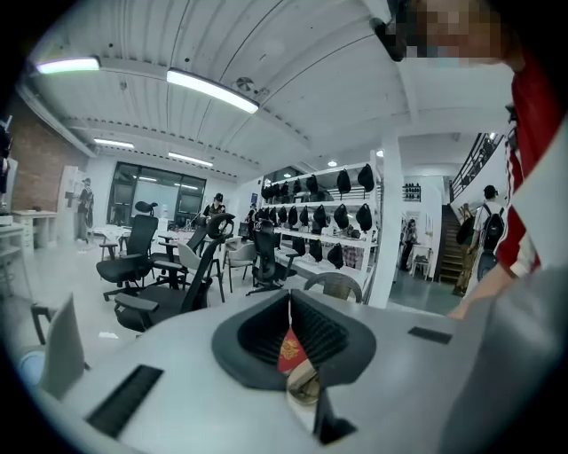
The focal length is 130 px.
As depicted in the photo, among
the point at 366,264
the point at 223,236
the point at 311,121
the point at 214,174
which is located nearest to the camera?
the point at 223,236

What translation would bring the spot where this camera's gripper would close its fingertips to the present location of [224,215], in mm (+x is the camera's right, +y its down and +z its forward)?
(-359, -106, 614)

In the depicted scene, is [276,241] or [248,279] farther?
[248,279]

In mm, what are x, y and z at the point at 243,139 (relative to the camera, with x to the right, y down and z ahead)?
(-962, -1928, 2641)

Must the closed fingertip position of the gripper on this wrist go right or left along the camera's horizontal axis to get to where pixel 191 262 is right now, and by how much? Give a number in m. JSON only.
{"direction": "left", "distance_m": 1.013}

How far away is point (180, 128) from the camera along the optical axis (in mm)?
2063

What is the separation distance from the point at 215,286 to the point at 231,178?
13.283 ft

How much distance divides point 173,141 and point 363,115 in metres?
3.96

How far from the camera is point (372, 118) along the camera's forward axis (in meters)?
1.53

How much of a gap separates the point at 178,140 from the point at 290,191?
3054 mm

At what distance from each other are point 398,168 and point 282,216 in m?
1.79

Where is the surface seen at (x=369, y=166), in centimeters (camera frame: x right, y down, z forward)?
(85.3, -60.5, 118.0)

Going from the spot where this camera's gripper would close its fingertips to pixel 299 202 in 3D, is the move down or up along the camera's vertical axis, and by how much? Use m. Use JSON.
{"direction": "up", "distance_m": 0.418}

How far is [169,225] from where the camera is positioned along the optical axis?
375.4cm

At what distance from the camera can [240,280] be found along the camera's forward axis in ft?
7.62

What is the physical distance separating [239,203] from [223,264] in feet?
11.16

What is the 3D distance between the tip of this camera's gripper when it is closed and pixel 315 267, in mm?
1647

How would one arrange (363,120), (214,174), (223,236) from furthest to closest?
(214,174) → (363,120) → (223,236)

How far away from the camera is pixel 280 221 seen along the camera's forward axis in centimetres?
210.6

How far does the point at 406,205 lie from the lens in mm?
5208

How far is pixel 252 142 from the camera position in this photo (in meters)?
2.73

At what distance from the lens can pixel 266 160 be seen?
3620 millimetres

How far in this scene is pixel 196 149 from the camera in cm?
273.2

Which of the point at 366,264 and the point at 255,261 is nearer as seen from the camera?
the point at 366,264

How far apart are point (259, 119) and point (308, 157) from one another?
4.292ft

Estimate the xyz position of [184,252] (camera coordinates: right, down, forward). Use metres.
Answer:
(-1.082, 0.289, 1.203)
